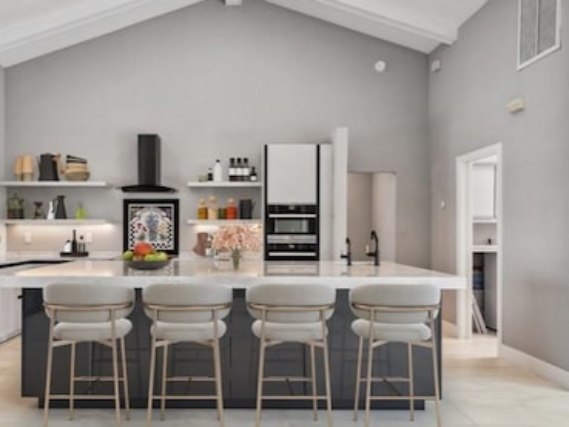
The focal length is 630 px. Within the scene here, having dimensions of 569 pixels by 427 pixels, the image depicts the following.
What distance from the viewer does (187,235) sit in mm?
7621

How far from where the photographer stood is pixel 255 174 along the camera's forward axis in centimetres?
764

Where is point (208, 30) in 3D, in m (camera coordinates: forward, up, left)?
(7.80, 2.26, 0.94)

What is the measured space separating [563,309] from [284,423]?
7.91 feet

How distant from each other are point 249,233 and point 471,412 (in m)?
1.90

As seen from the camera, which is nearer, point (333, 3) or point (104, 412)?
point (104, 412)

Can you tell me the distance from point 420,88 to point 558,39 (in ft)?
10.0

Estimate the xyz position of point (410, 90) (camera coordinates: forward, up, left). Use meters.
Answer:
(7.95, 1.51, -1.54)

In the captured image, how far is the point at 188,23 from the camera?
7.78 meters

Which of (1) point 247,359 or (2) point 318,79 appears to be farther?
(2) point 318,79

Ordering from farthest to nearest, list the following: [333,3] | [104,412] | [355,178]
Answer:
[355,178]
[333,3]
[104,412]

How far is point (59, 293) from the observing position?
3.40 metres

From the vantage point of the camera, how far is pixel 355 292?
3603 millimetres

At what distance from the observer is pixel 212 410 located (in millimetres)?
3987

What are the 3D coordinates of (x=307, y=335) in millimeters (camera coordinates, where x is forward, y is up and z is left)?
(3575, -696, -128)

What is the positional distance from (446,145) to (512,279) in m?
2.12

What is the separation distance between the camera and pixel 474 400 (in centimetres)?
448

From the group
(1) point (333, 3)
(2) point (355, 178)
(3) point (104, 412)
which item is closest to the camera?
(3) point (104, 412)

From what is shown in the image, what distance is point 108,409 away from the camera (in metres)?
3.96

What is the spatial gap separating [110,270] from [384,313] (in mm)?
1895

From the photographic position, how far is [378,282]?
3.90m

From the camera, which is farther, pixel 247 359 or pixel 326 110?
pixel 326 110

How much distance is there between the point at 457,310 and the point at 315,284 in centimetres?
405
